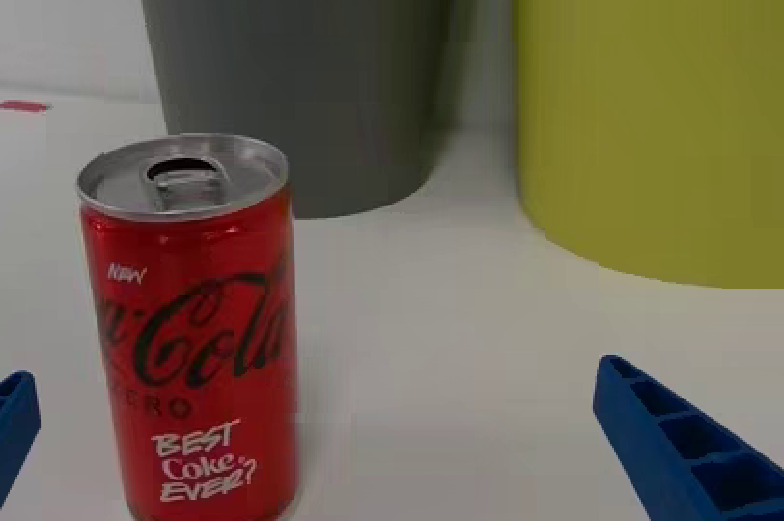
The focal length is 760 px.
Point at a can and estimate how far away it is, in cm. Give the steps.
Location: (188, 338)
Edges: (103, 354), (294, 330)
Size in the image = sqrt((294 - 103)^2 + (354 - 330)^2) = 193 px
Real size: about 4.8 cm
Distance from the camera = focal length * real size / size in the image = 760 * 4.8 / 193 = 18.9 cm
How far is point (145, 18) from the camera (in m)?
0.405
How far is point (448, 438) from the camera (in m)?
0.246
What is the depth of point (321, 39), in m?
0.359
